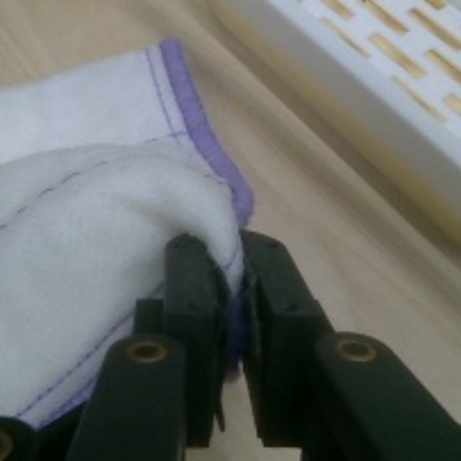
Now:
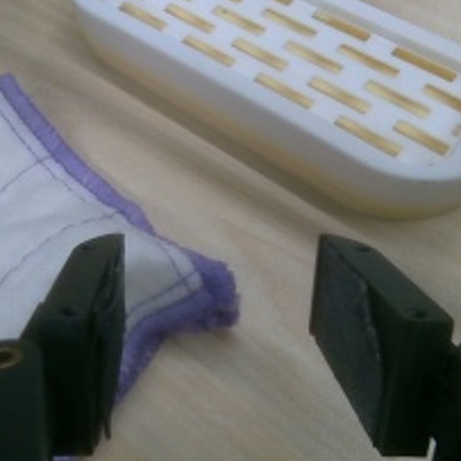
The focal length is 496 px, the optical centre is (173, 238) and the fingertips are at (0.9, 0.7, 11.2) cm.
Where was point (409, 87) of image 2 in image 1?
out of view
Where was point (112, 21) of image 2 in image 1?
out of view
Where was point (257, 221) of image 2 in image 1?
[353, 231]
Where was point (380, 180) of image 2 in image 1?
out of view
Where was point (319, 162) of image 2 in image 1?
[440, 185]
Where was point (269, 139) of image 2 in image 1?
[390, 148]
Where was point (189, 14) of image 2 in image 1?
out of view
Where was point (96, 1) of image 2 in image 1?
out of view
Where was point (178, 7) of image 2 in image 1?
out of view
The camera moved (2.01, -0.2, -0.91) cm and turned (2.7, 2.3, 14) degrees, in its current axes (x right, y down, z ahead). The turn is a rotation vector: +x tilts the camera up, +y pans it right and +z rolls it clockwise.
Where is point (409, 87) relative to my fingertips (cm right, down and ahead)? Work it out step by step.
Same point in image 1: out of view, so can't triangulate
Estimated depth ≈ 16.4 cm
Right of the camera = (x - centre x) * depth / focal length = (409 - 173) * 16.4 / 496 = 7.8 cm
Down from the camera = (y - centre y) * depth / focal length = (87 - 238) * 16.4 / 496 = -5.0 cm
Offset = (right, down, depth) - fingertips = (7.8, -5.0, 16.4) - (0.9, 0.7, 11.2) = (6.9, -5.7, 5.2) cm
Between the fingers? no
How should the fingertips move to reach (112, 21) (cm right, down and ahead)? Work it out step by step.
Same point in image 1: out of view, so can't triangulate
Estimated depth ≈ 17.2 cm
Right of the camera = (x - centre x) * depth / focal length = (112 - 173) * 17.2 / 496 = -2.1 cm
Down from the camera = (y - centre y) * depth / focal length = (21 - 238) * 17.2 / 496 = -7.5 cm
Offset = (right, down, depth) - fingertips = (-2.1, -7.5, 17.2) - (0.9, 0.7, 11.2) = (-3.0, -8.2, 6.0) cm
Between the fingers? no
